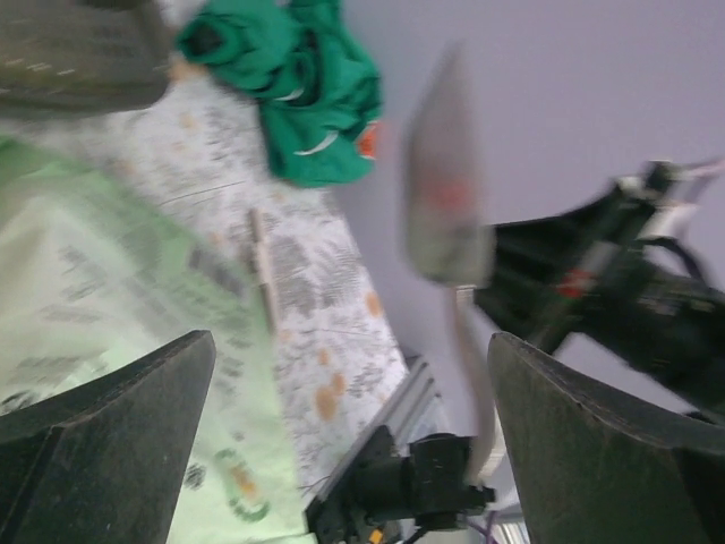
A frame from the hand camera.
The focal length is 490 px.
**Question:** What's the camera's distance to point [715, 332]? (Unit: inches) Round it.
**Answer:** roughly 10 in

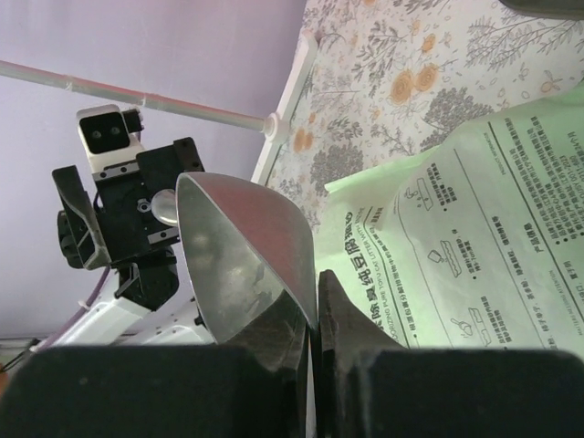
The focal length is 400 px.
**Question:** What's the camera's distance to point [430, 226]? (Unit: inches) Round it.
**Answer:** roughly 10 in

